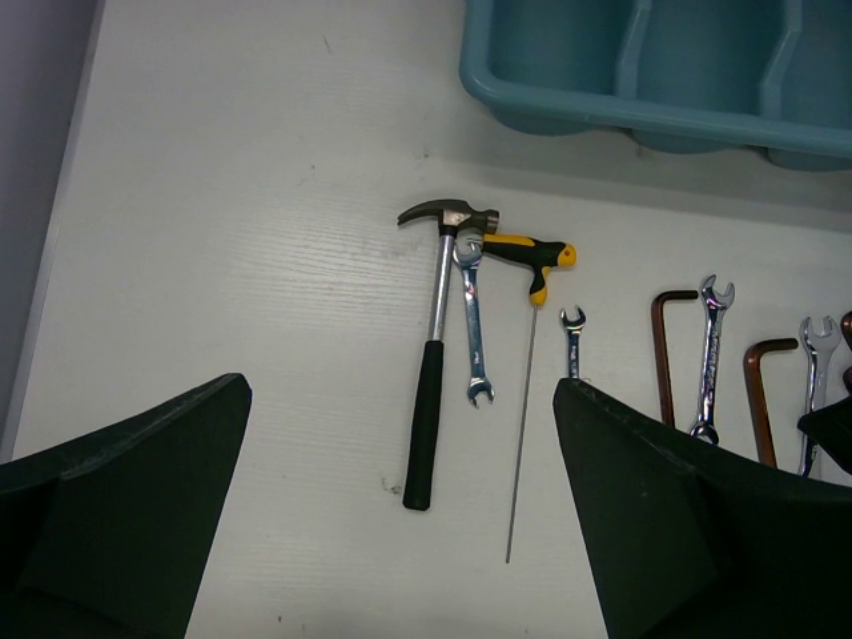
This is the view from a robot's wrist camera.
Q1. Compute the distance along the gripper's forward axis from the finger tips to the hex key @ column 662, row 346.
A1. 17.6 cm

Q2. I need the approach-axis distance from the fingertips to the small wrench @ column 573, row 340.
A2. 17.8 cm

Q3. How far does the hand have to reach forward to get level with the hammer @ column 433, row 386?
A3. 13.6 cm

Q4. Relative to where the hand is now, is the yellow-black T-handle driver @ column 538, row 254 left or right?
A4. right

